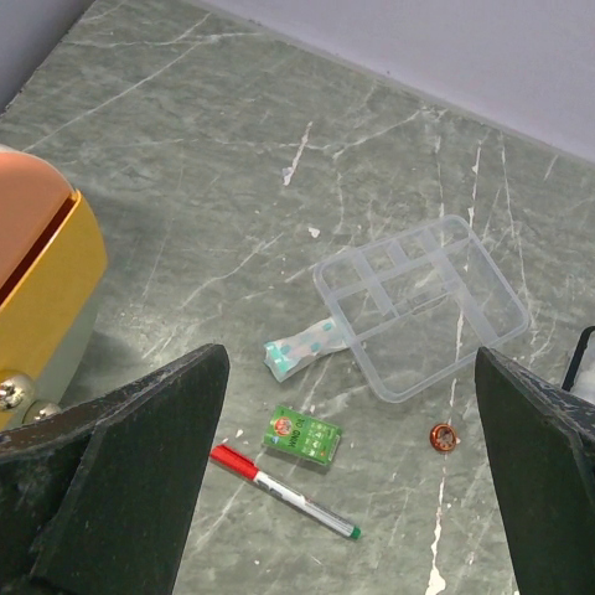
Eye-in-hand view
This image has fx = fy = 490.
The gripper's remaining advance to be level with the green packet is 0.095 meters.
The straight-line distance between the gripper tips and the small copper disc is 0.341 meters.
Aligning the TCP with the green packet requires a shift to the left.
